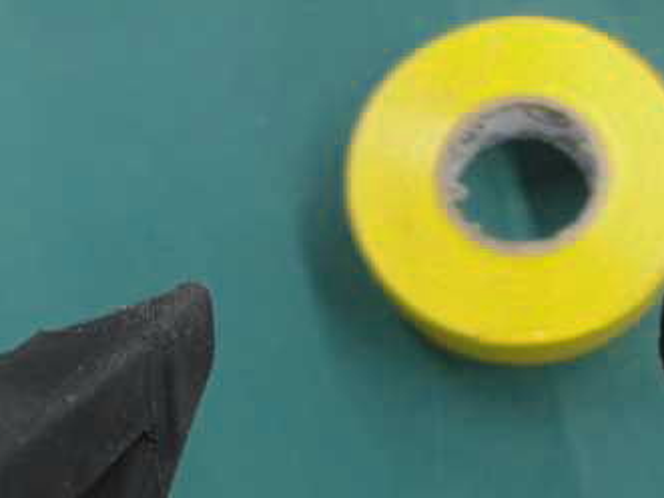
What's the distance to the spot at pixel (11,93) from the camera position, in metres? ~0.311 m
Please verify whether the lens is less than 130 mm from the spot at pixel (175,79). no
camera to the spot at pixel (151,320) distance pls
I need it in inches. ~5.8 in
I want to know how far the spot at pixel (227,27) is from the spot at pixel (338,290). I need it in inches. ~2.9 in
